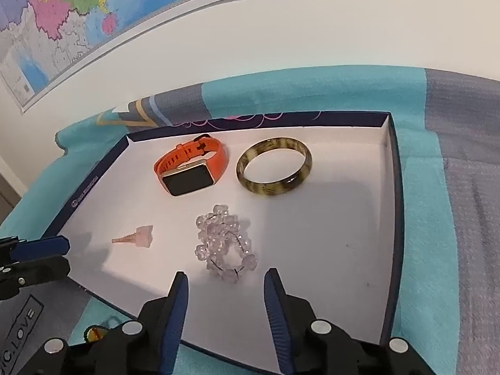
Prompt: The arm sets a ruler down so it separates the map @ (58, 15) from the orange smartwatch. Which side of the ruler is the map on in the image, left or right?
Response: left

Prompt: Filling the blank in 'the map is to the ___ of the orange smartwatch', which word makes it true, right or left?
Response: left

